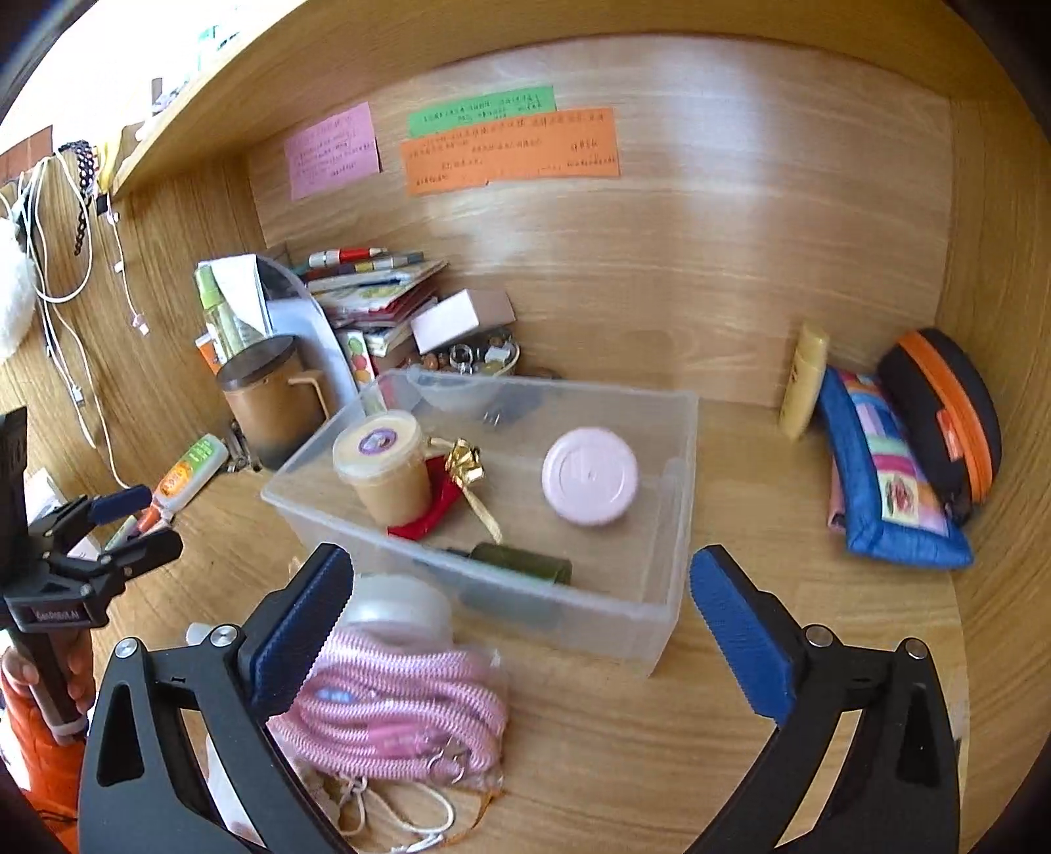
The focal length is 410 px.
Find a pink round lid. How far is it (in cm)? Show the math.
Pixel: (589, 475)
Endpoints: (590, 427), (590, 525)
Span in pixels = 525 - 427 = 98 px
True span ≈ 6.0 cm
Depth = focal length * true span / span in pixels = 410 * 6.0 / 98 = 25.1 cm
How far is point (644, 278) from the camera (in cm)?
32.8
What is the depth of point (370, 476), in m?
0.247
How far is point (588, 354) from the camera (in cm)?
39.4
